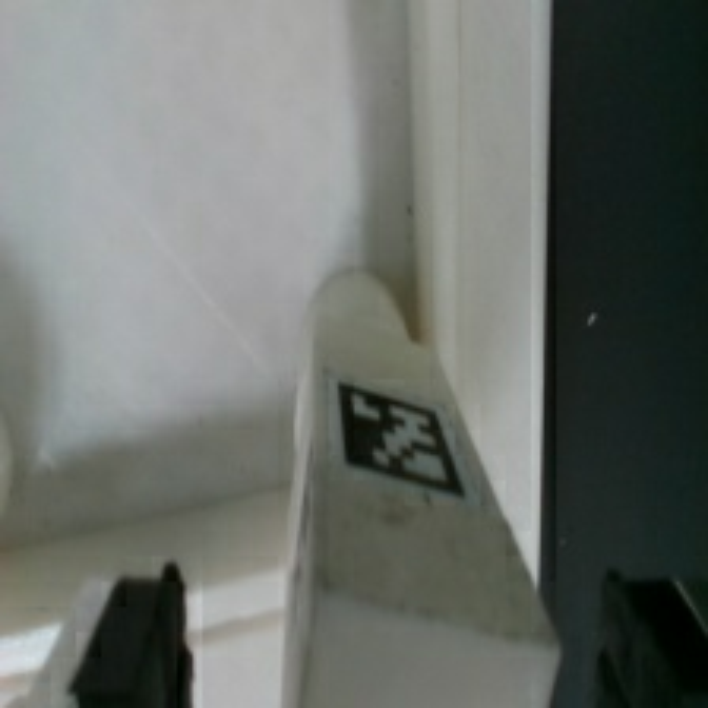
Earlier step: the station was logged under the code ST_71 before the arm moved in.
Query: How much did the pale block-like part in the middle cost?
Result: I can't tell its cost from a photo.
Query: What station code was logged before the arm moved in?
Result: The station code logged was ST_71.
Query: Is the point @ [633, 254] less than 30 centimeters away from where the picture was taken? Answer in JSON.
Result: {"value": true}
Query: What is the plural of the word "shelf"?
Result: The plural of "shelf" is "shelves".
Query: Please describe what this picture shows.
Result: It shows a close view of a pale, scuffed block-like part with a square patterned tag on it, beside a whitish edge and a dark surface, with black gripper fingers at the lower corners.
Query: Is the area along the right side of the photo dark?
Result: Yes, the area along the right side is dark.
